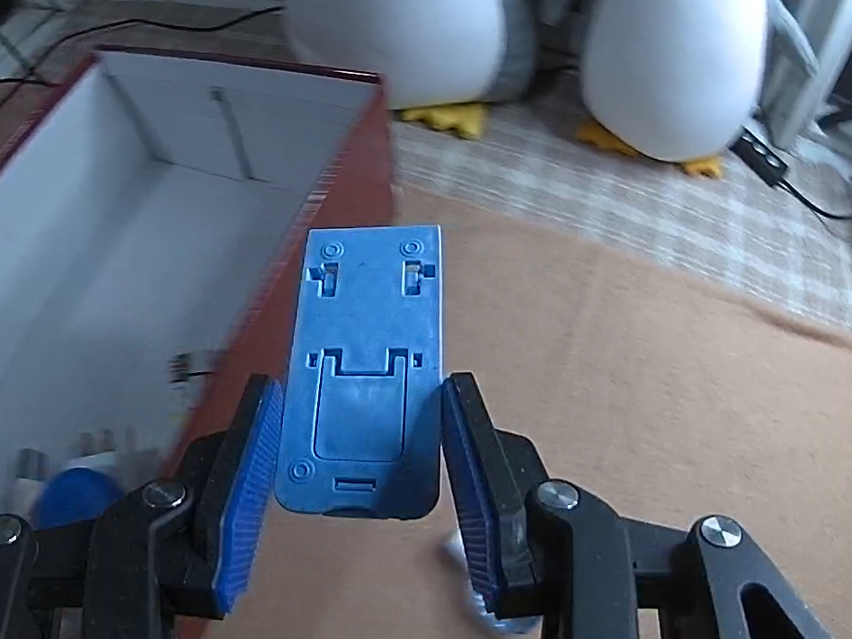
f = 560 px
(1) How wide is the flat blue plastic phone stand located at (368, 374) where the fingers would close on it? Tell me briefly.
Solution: It measures about 3.5 cm.
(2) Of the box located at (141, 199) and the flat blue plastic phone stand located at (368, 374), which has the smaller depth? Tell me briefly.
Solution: It looks like the flat blue plastic phone stand is nearer.
